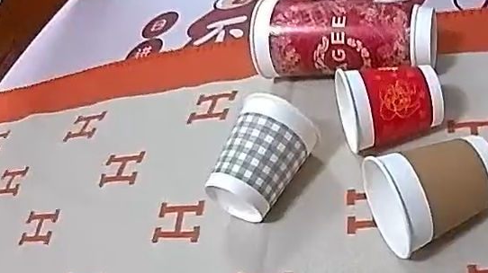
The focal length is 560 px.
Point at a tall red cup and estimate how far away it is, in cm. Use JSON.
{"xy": [344, 36], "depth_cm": 48.9}
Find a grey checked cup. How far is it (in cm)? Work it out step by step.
Position in the image: (261, 155)
Edge pixels: (225, 142), (296, 174)
Size in the image = sqrt((296 - 225)**2 + (174 - 142)**2) = 78 px
True size ~ 6.2 cm
Depth = focal length * true size / size in the image = 560 * 6.2 / 78 = 44.5 cm
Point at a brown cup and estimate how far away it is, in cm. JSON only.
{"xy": [432, 189], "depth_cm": 35.6}
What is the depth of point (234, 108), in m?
0.555
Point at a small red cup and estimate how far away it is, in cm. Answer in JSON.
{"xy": [388, 107], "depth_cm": 42.8}
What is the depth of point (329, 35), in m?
0.491
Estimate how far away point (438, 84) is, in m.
0.434
